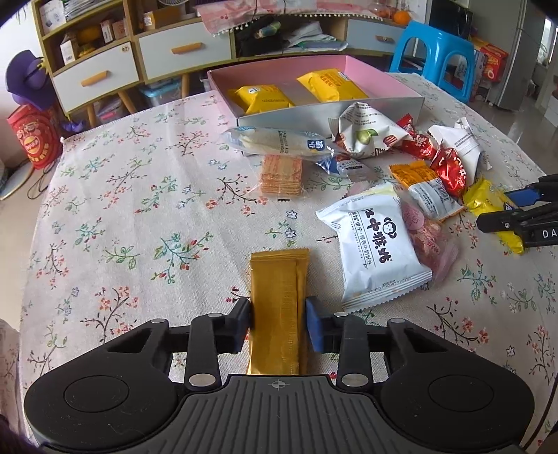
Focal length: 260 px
Is the spot at pixel [395, 227] further back in the scene than the pink-lined box at [401, 105]?
(A) Yes (B) No
B
Is the long gold bar packet at [279, 307] nearer to the point the photo was taken from than the white biscuit pouch at [373, 244]?
(A) No (B) Yes
B
The flowered tablecloth at [140, 217] or the spot at pixel [179, 65]: which one is farther away from the camera?
(A) the spot at pixel [179, 65] (B) the flowered tablecloth at [140, 217]
A
How far does the long gold bar packet at [279, 307] sit from the flowered tablecloth at [140, 217]?
(A) 255 mm (B) 164 mm (C) 69 mm (D) 106 mm
B
In this picture, how far from the camera is the spot at pixel [242, 28]?
(A) 1118 mm (B) 786 mm
B
Need to know the nearer one: the spot at pixel [467, 68] or the spot at pixel [499, 289].
(A) the spot at pixel [467, 68] (B) the spot at pixel [499, 289]
B
How far do you reckon the white biscuit pouch at [373, 244] is from the pink-lined box at [401, 105]?
(A) 131 mm (B) 45 mm (C) 77 mm (D) 223 mm
D
